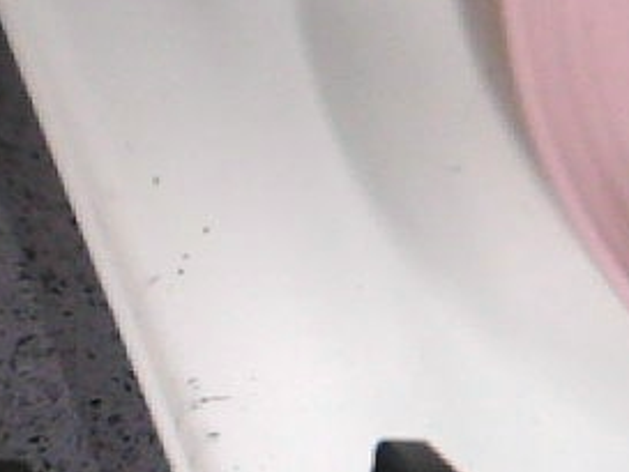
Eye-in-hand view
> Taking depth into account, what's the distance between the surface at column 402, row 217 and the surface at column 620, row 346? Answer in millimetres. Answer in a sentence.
The segment joining the surface at column 402, row 217 and the surface at column 620, row 346 has a length of 47 millimetres.
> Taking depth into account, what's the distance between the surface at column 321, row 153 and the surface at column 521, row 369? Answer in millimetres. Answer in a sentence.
The segment joining the surface at column 321, row 153 and the surface at column 521, row 369 has a length of 56 millimetres.
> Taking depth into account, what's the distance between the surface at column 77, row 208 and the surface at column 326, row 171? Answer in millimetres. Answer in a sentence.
The segment joining the surface at column 77, row 208 and the surface at column 326, row 171 has a length of 49 millimetres.
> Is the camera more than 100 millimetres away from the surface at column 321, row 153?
Yep.
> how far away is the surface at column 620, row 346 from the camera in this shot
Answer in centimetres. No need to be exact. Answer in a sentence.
Seen from the camera, the surface at column 620, row 346 lies at a depth of 22 centimetres.
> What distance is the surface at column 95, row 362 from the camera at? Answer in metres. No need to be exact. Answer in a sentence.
Looking through the camera, the surface at column 95, row 362 is about 0.22 metres away.
